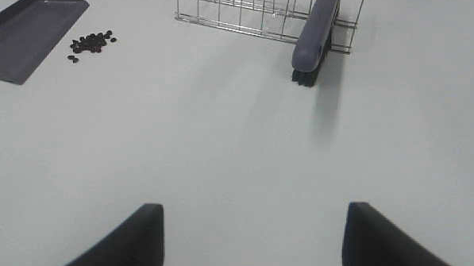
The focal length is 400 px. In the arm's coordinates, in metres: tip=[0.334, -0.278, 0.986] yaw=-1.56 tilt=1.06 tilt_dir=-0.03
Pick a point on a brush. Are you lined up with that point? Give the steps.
Brush: at (317, 22)
Spot straight below the gripper: below the picture
Gap right in the picture ≈ 0.094 m
Gap up in the picture ≈ 0.341 m
Picture right, in the arm's axes = (cos(yaw), sin(yaw)) = (cos(-1.56), sin(-1.56)) = (0.011, -1.000)
Picture up, in the arm's axes = (-sin(yaw), cos(yaw)) = (1.000, 0.011)
Move = gap right × picture right + gap up × picture up = 0.094 × (0.011, -1.000) + 0.341 × (1.000, 0.011) = (0.342, -0.090) m
Goal = tip + move = (0.334, -0.278) + (0.342, -0.090) = (0.676, -0.368) m
Length of the move = √(0.342² + (-0.090)²) = 0.354 m
Lined up (within 0.02 m)? 0.354 ≥ 0.02, so no
